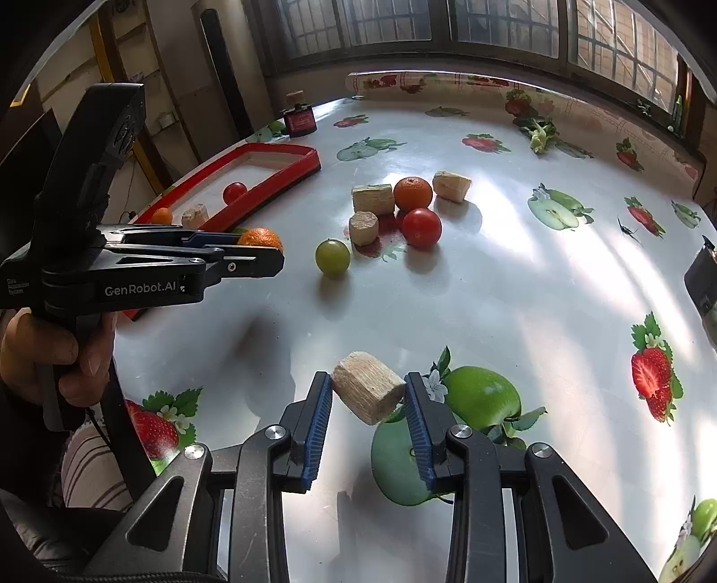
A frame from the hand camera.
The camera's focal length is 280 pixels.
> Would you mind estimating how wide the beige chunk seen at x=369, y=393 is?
3.2 cm
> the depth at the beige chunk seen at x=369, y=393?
10.9 cm
